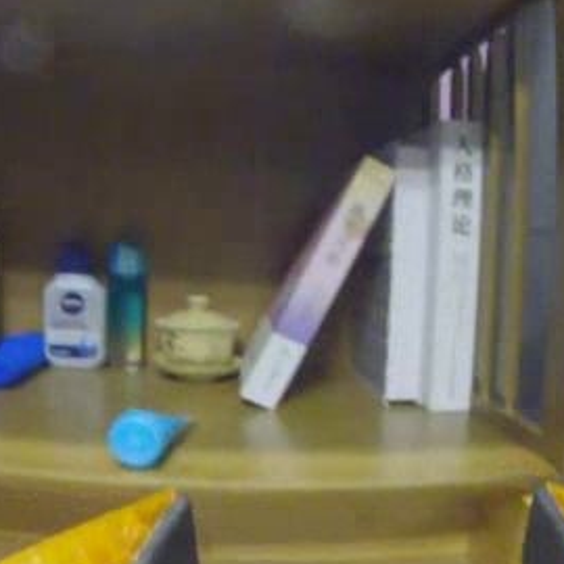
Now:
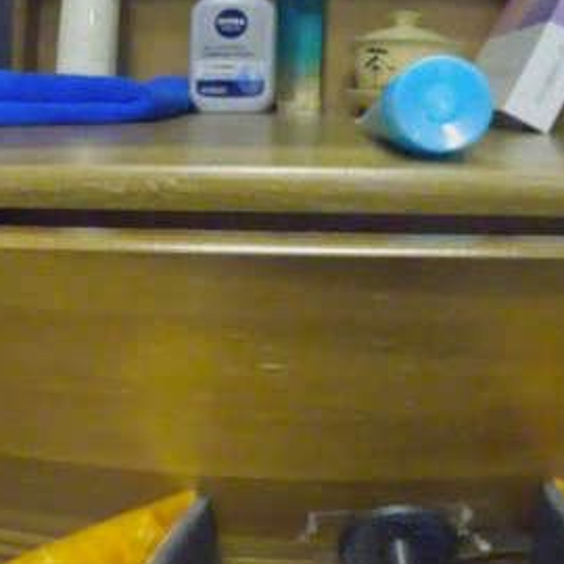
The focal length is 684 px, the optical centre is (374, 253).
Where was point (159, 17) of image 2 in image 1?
[24, 287]
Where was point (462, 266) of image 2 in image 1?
hidden
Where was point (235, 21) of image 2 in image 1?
[75, 302]
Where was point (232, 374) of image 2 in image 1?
out of view
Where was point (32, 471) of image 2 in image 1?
out of view
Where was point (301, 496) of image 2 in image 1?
out of view
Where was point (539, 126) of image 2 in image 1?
[269, 406]
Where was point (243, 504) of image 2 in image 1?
out of view
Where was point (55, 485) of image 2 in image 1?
out of view
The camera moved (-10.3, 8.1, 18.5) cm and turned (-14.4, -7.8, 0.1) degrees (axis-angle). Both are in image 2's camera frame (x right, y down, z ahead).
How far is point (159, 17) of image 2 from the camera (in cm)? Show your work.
In image 1: (24, 287)
Lens distortion: too large to triangulate
Depth by eye ≈ 48.5 cm
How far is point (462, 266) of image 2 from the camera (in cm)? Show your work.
In image 1: hidden, so can't triangulate
Depth by eye ≈ 13.4 cm
